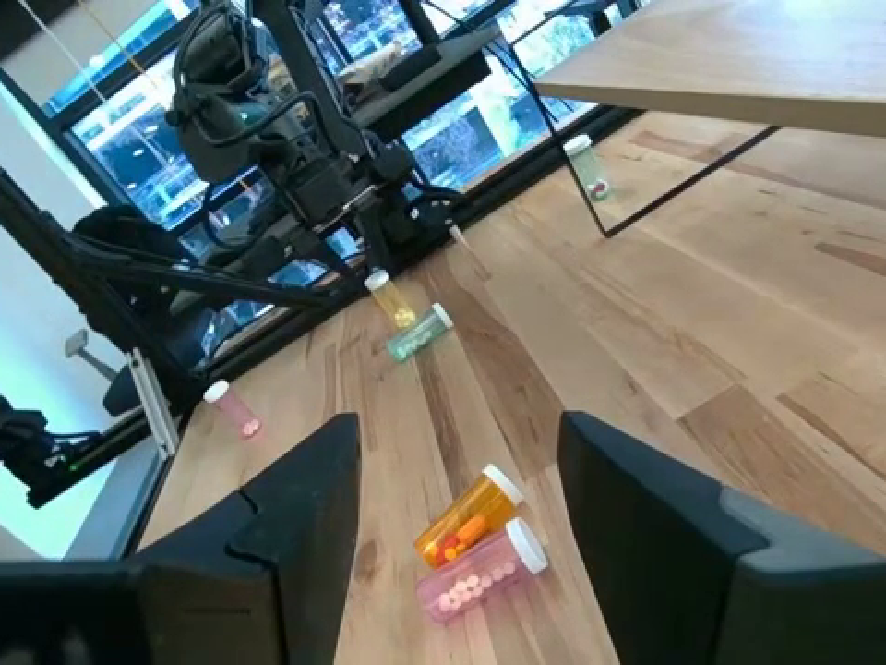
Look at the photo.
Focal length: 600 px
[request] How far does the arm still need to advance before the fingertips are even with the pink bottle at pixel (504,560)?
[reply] 147mm
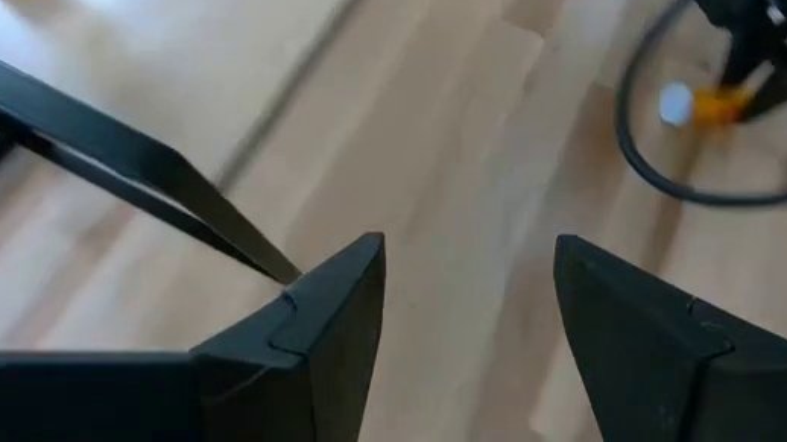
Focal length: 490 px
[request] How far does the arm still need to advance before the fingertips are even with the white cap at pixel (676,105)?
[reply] 253mm
